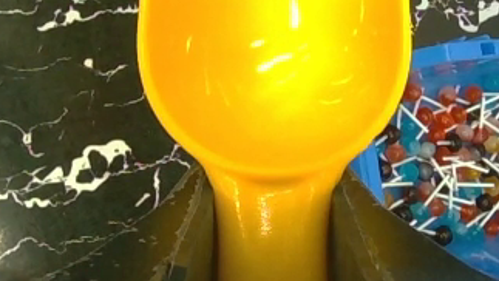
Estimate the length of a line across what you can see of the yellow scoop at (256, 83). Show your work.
Physical span ≈ 5.4 cm
Opposite edges: (144, 83), (402, 83)
Span in pixels = 402 - 144 = 258 px
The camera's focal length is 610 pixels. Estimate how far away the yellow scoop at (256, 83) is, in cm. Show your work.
Depth = focal length * physical span / span in pixels = 610 * 5.4 / 258 = 12.8 cm
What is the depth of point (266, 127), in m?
0.124
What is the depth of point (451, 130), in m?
0.465
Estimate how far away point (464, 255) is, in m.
0.089
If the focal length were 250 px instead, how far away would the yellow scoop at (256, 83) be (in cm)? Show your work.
Depth = focal length * physical span / span in pixels = 250 * 5.4 / 258 = 5.2 cm
